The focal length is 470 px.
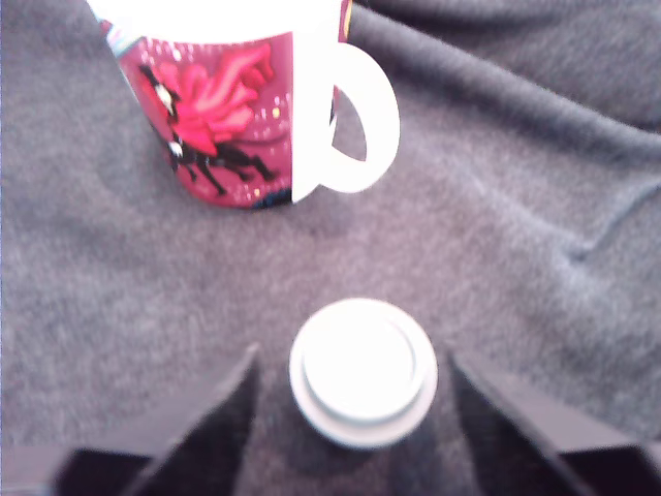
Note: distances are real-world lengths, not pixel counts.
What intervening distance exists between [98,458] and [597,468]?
0.062 metres

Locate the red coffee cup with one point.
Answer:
[232,115]

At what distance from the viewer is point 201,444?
0.282ft

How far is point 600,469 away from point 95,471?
0.062 metres

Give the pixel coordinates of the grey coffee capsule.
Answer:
(365, 370)

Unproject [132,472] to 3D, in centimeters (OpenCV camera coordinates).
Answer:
(-2.7, 3.0, 6.3)

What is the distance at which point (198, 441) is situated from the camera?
85 millimetres

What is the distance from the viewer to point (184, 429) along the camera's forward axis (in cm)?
8.5

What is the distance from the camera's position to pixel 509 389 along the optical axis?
0.098 m

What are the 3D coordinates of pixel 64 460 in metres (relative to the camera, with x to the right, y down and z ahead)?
(-0.033, 0.026, 0.057)

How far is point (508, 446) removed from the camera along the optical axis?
0.280 ft

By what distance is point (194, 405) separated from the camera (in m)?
0.094

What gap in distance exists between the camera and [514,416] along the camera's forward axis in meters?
0.087

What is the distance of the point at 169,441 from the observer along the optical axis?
8.0cm
